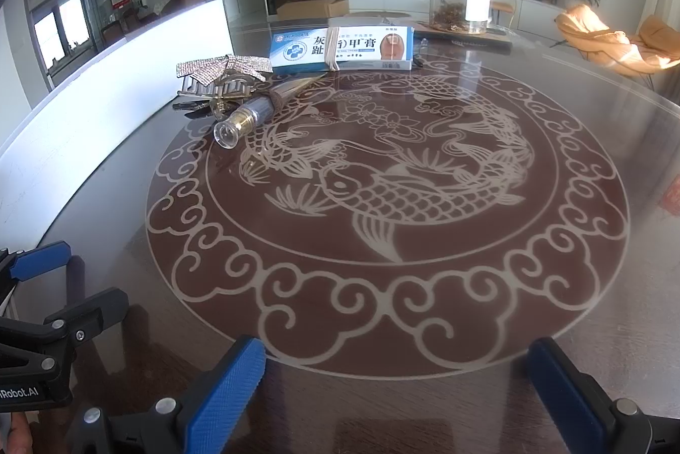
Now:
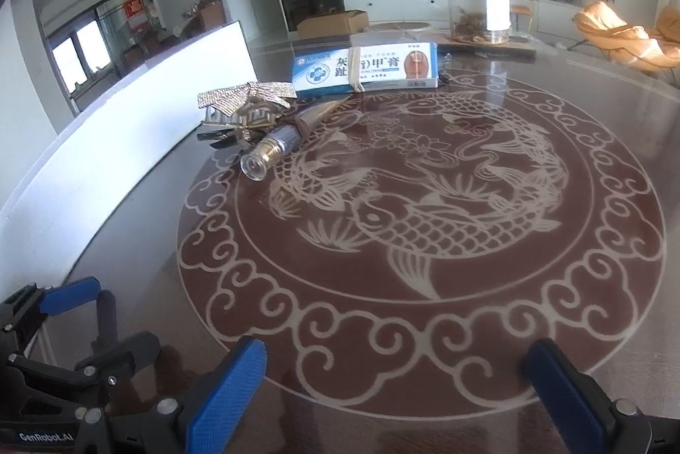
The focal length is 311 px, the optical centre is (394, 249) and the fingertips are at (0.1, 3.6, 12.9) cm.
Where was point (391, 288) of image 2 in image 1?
[354, 250]
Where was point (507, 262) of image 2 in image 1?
[470, 230]
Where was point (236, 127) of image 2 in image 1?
[212, 98]
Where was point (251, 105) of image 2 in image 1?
[227, 76]
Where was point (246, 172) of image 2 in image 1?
[218, 139]
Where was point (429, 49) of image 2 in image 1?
[406, 32]
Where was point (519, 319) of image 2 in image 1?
[481, 284]
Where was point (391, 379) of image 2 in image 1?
[352, 338]
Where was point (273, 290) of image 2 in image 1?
[238, 251]
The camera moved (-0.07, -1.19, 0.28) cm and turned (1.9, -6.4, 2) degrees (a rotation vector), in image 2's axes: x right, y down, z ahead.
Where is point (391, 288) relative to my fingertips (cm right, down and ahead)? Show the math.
In image 1: (354, 250)
Lens distortion: small
Corrected for the turn = (354, 250) rotated by (-1.9, 6.4, -2) degrees = (389, 261)
Shift in y = 261 - 288 = -27 px
Pixels from centre = 261 - 249 = 12 px
Depth = (focal length * move down - pixels from centre * move ahead) / shift = (311 * (-1.19) - 12 * 0.28) / (-27) = (-370.09 - 3.36) / (-27) = -373.45 / (-27) = 13.8 cm
Right of the camera = (x - centre x) * depth / focal length = (391 - 394) * 13.8 / 311 = -0.1 cm
Down from the camera = (y - centre y) * depth / focal length = (288 - 249) * 13.8 / 311 = 1.7 cm
From the fingertips = (right, down, depth) - fingertips = (-0.1, 1.7, 13.8) - (0.1, 3.6, 12.9) = (-0.2, -1.9, 0.9) cm
Would the fingertips close on that exact spot? maybe
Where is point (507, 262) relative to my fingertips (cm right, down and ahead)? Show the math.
In image 1: (470, 230)
Lens distortion: small
Corrected for the turn = (470, 230) rotated by (-1.9, 6.4, -2) degrees = (507, 237)
Shift in y = 237 - 262 = -25 px
Pixels from centre = 237 - 249 = -12 px
Depth = (focal length * move down - pixels from centre * move ahead) / shift = (311 * (-1.19) - (-12) * 0.28) / (-25) = (-370.09 - (-3.36)) / (-25) = -366.73 / (-25) = 14.7 cm
Right of the camera ~ 5.6 cm
Down from the camera ~ 0.6 cm
From the fingertips = (right, down, depth) - fingertips = (5.6, 0.6, 14.7) - (0.1, 3.6, 12.9) = (5.5, -3.0, 1.8) cm
Would the fingertips close on that exact spot? no
